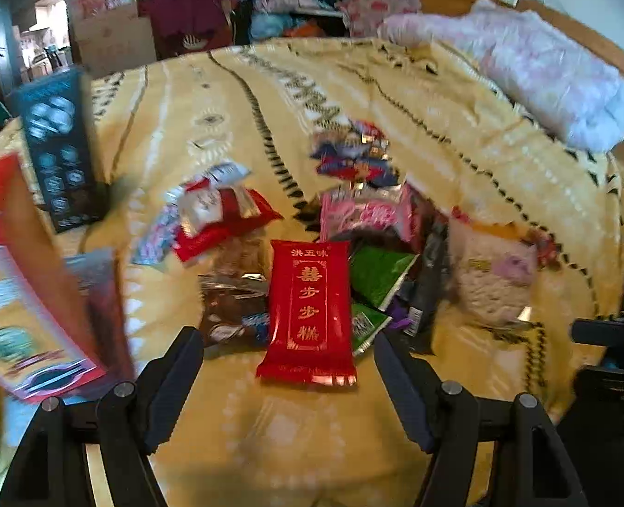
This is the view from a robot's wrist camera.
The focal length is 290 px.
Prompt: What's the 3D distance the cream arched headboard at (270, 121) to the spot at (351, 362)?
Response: Cream arched headboard not visible.

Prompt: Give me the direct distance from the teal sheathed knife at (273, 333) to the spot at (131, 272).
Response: Teal sheathed knife not found.

Prompt: Point to the yellow patterned bedspread, then give the depth in cm.
Response: (247, 436), 14.7 cm

